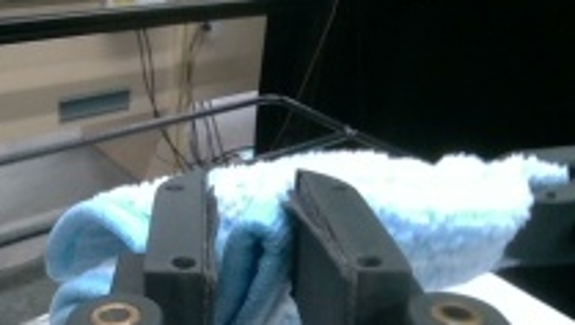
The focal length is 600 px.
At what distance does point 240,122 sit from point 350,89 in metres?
0.523

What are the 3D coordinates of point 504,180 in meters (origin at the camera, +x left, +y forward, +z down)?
(-0.061, 0.183, 0.005)

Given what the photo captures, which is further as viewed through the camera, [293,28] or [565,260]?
[293,28]

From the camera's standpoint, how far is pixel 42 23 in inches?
40.17

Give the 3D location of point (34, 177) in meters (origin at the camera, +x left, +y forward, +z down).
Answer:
(0.845, 1.892, 0.049)

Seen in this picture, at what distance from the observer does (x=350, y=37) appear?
1.556 m

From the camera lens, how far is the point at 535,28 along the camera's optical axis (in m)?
1.353

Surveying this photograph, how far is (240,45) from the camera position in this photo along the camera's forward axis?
6.019ft

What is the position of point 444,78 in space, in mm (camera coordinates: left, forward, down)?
(-371, 1540, -202)

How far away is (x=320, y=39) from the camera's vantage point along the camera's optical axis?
1.511 metres

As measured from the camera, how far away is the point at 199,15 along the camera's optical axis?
1.283 m

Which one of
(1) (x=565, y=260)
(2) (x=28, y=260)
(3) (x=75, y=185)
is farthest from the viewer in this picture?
(3) (x=75, y=185)

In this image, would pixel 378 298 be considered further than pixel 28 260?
No

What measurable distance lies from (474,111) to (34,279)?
1.165 m

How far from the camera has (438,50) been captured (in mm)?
1538

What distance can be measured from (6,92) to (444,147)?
109.4 cm

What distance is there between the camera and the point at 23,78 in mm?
1390

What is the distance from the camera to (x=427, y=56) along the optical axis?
1.563 m

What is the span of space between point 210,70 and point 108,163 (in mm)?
561

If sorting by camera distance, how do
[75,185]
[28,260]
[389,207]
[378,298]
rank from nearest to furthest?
1. [378,298]
2. [389,207]
3. [28,260]
4. [75,185]

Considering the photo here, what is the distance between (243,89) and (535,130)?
86.8 cm
